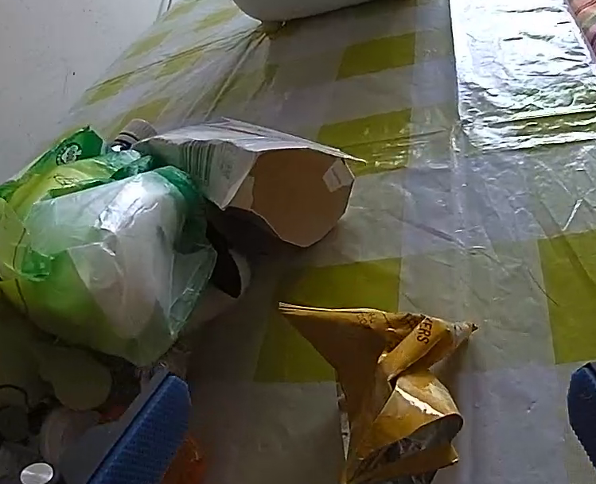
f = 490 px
(1) Find the difference in distance from the camera, the point at x=196, y=152 versus the point at x=444, y=403.
1: 9.2 centimeters 2: 13.6 centimeters
Solution: 1: 9.2 centimeters
(2) Find the difference in distance from the camera, the point at x=18, y=38 versus the point at x=457, y=20.
1: 35.4 centimeters 2: 5.7 centimeters 3: 10.5 centimeters 4: 19.3 centimeters
Solution: 1: 35.4 centimeters
(3) Find the difference in distance from the camera, the point at x=211, y=300 versus the point at x=254, y=434.
1: 1.5 centimeters 2: 3.0 centimeters 3: 12.5 centimeters 4: 6.1 centimeters
Solution: 2: 3.0 centimeters
